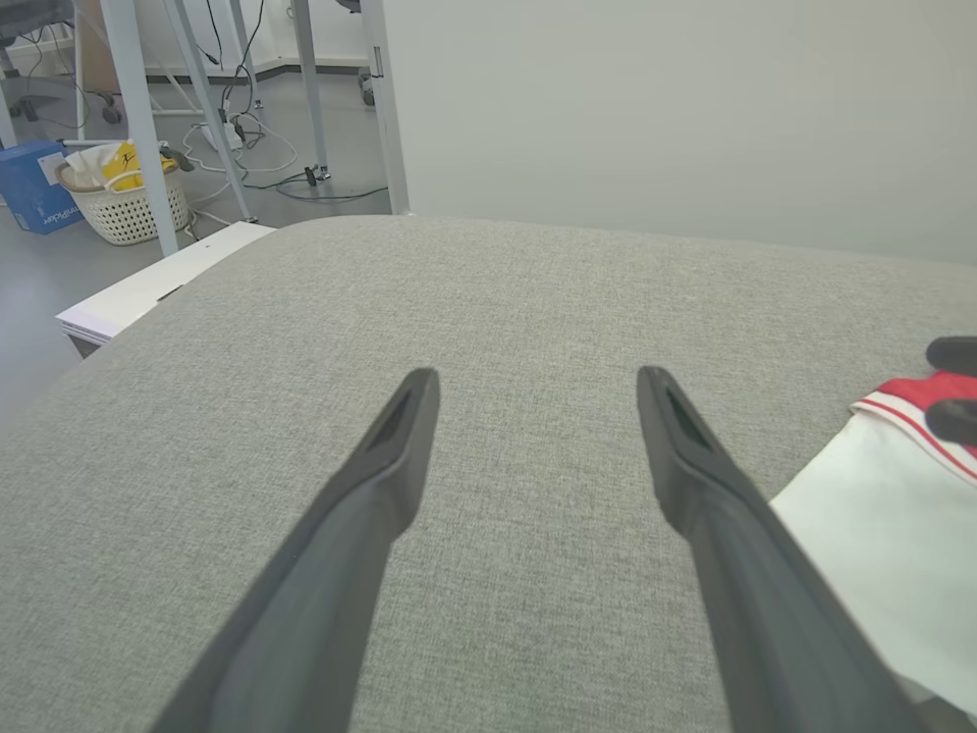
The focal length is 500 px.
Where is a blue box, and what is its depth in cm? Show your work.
Pixel: (22, 166)
Endpoints: (21, 145), (48, 233)
Apparent span = sqrt((48 - 21)^2 + (233 - 145)^2) = 92 px
Real span: about 21.3 cm
Depth = focal length * real span / apparent span = 500 * 21.3 / 92 = 115.8 cm
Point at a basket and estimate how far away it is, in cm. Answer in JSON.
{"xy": [117, 210], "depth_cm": 111.5}
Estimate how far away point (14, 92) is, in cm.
195.2
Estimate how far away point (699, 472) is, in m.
0.08
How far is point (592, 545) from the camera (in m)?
0.18
